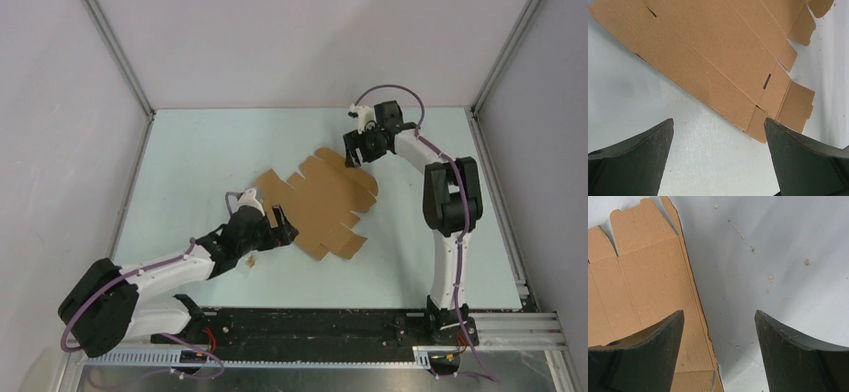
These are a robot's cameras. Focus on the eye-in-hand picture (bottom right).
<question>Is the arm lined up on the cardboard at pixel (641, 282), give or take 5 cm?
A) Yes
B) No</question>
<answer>B</answer>
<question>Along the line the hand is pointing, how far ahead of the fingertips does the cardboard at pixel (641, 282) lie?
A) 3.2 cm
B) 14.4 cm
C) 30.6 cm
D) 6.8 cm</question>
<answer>D</answer>
